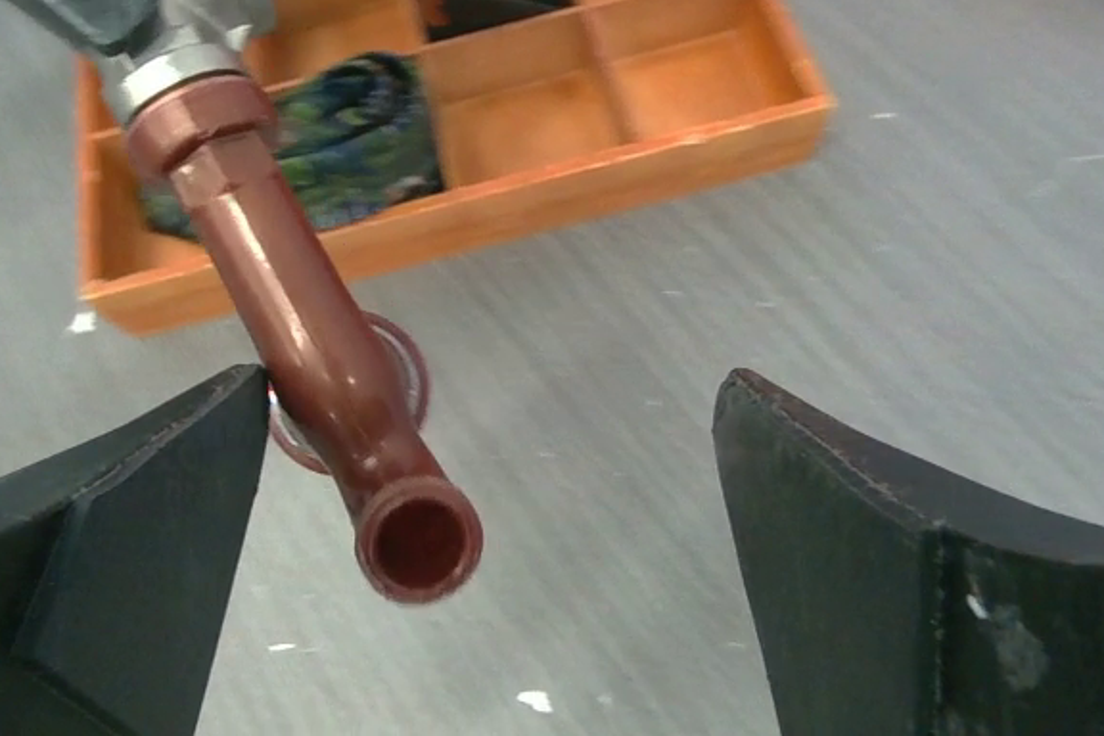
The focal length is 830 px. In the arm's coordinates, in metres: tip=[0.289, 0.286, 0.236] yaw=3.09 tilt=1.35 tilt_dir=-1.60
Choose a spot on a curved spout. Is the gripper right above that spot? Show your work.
Curved spout: at (198, 133)
Spot straight below the gripper: (529, 572)
Error right in the image ≈ -0.047 m
Error up in the image ≈ 0.037 m
Image right, in the arm's axes = (cos(yaw), sin(yaw)) = (cos(3.09), sin(3.09)) = (-0.999, 0.052)
Image up, in the arm's axes = (-sin(yaw), cos(yaw)) = (-0.052, -0.999)
Move = error right × image right + error up × image up = -0.047 × (-0.999, 0.052) + 0.037 × (-0.052, -0.999) = (0.045, -0.039) m
Goal = tip + move = (0.289, 0.286) + (0.045, -0.039) = (0.334, 0.247) m
Length of the move = √(0.045² + (-0.039)²) = 0.060 m
Lined up (within 0.02 m)? 0.060 ≥ 0.02, so no
